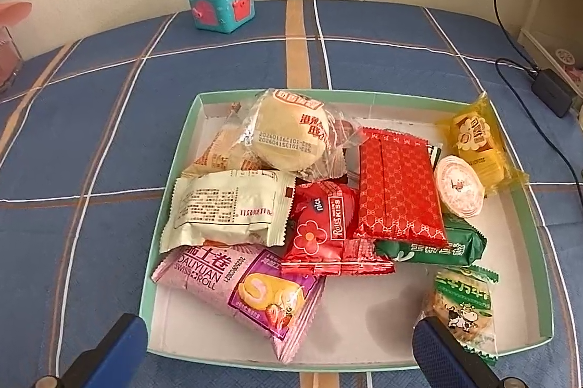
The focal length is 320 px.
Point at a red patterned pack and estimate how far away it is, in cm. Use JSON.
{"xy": [400, 200], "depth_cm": 18.8}
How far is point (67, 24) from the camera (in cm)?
45.5
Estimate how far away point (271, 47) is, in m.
0.36
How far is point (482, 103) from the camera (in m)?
0.23
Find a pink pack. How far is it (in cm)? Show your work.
Position in the image: (238, 280)
Edge pixels: (187, 246), (309, 324)
Span in pixels = √((309 - 187)² + (324 - 246)²) = 145 px
Actual span ≈ 9.2 cm
Depth = focal length · actual span / span in pixels = 320 · 9.2 / 145 = 20.3 cm
